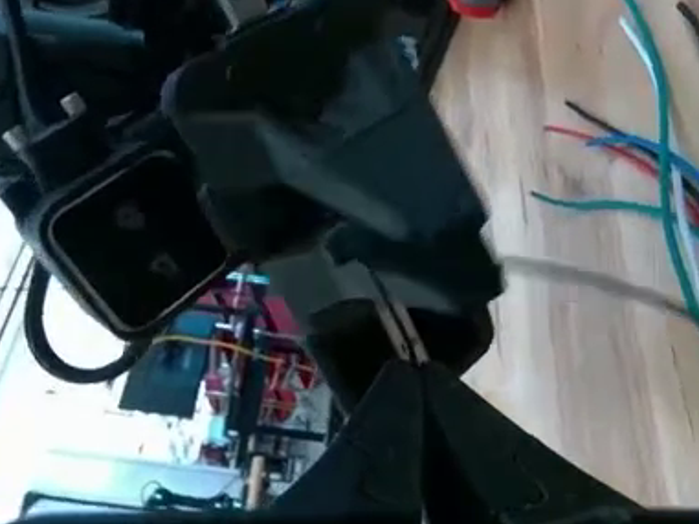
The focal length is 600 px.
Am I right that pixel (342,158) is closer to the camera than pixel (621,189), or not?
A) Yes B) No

A)

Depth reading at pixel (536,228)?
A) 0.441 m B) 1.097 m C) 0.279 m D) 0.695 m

C)

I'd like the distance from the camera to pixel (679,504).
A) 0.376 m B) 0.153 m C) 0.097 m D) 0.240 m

B)

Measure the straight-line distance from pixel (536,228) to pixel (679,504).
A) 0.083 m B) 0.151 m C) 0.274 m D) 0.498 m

B)

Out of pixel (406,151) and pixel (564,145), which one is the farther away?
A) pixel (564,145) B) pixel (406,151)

A)

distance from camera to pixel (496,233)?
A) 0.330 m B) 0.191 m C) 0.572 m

A)

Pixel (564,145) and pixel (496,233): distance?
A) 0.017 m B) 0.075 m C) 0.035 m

B)

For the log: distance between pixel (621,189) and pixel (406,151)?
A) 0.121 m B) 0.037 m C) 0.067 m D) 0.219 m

A)

